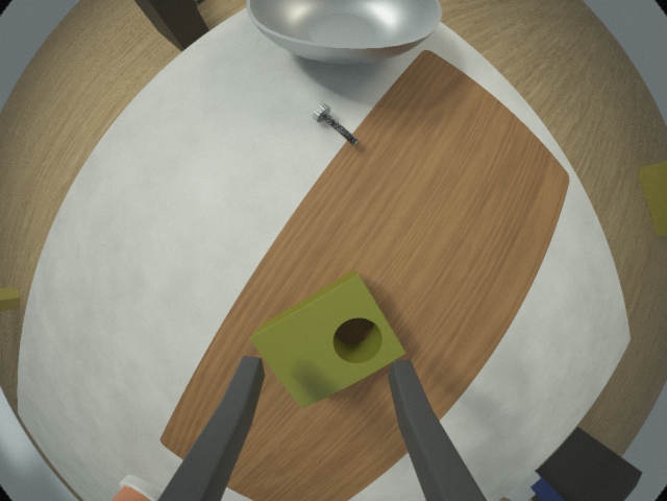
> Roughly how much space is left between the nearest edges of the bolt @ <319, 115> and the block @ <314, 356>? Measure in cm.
8.7
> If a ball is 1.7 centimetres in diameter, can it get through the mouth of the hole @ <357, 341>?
yep
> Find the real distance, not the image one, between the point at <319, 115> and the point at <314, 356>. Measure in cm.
16.0
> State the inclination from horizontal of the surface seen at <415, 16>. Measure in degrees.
57
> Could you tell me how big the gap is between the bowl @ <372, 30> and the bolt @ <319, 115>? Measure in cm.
3.3
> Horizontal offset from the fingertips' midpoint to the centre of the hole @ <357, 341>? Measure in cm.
1.8
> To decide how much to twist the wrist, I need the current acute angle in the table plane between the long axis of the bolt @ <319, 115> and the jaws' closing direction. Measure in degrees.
43
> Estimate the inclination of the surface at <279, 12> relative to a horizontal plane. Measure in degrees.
49
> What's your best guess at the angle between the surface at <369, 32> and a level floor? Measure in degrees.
0
